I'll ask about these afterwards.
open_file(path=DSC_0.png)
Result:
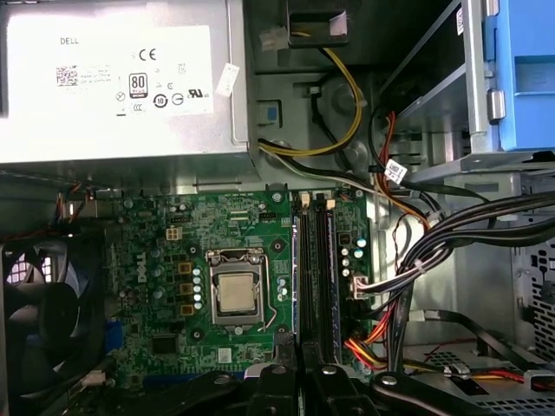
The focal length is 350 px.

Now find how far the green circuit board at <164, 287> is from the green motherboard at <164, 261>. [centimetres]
2
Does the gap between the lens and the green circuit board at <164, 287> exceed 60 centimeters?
nope
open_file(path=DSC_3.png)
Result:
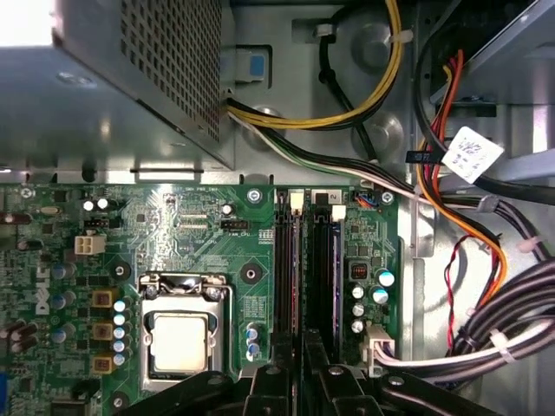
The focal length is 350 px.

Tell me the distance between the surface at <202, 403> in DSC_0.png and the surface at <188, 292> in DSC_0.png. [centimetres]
21
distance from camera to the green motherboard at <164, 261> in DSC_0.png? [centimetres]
30
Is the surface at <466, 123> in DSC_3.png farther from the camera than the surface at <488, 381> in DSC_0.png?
nope
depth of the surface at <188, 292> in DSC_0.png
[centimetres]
29
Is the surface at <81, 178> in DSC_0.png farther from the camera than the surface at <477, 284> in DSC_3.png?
yep
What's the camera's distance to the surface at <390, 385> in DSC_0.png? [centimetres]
10
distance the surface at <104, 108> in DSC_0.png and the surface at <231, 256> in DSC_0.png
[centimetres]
17
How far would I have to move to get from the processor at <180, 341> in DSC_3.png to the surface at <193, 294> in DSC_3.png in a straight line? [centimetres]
3
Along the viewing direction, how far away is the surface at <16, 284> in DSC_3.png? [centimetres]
20
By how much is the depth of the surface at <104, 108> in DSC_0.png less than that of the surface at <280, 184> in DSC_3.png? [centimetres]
3
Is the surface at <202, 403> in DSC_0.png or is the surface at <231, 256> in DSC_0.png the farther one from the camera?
surface at <231, 256> in DSC_0.png
